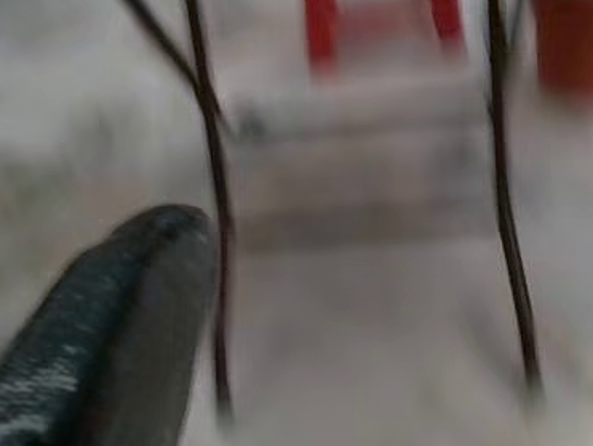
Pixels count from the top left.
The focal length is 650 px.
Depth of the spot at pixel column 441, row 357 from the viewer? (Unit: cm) Depth: 82.7 centimeters.
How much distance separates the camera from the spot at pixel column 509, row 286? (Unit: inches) I'd estimate 33.7 inches.
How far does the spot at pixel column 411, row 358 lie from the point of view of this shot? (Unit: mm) Depth: 833 millimeters.
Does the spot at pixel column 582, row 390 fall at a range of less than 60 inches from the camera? Yes.
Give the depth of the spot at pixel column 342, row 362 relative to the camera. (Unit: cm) I'd estimate 84.9 centimeters.
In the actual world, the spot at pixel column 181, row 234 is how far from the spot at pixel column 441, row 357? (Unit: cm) Roughly 78.4 centimeters in a straight line.
